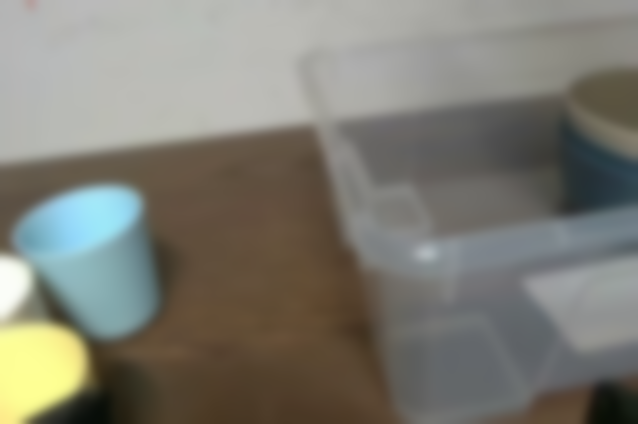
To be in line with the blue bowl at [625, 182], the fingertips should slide 0.192 metres to the right.
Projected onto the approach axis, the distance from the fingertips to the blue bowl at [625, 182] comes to 0.241 metres.
